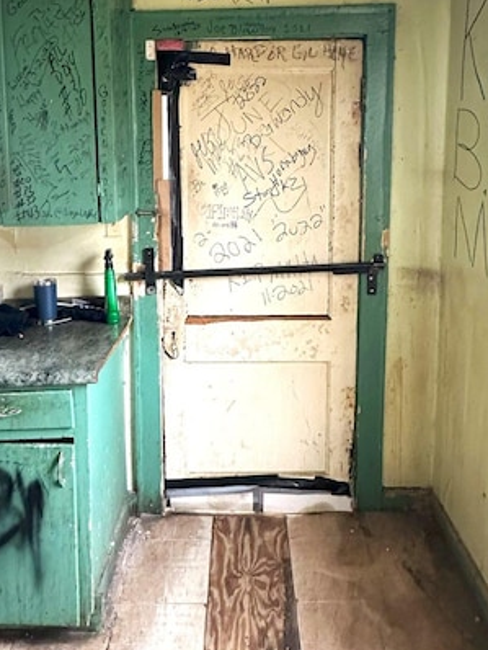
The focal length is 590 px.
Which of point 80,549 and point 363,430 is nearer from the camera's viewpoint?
point 80,549

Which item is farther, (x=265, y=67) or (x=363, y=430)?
(x=363, y=430)

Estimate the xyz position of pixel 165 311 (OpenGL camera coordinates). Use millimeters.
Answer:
(-331, 78, -2505)

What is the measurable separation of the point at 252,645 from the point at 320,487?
77cm

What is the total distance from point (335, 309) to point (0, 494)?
4.56 feet

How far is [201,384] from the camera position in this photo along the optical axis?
103 inches

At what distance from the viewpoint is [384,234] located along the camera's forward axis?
2.40 m

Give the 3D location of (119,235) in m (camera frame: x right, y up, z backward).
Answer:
(-0.51, 0.38, -2.38)

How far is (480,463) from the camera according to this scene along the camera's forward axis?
218 centimetres

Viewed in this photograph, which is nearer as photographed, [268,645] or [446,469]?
[268,645]

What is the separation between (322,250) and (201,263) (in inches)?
19.9

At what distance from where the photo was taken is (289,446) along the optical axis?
269 cm

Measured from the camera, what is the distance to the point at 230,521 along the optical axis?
269cm

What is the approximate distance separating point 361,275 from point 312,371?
1.52ft

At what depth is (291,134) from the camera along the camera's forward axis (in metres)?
2.28

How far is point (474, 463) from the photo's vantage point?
2.24 metres

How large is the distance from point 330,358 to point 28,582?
4.38 feet

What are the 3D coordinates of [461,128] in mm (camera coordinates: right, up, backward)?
(818, 745, -2122)

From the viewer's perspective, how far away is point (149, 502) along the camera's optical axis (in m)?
2.71

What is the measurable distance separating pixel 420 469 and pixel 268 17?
1.98 metres

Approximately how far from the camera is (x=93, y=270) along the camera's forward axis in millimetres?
2385
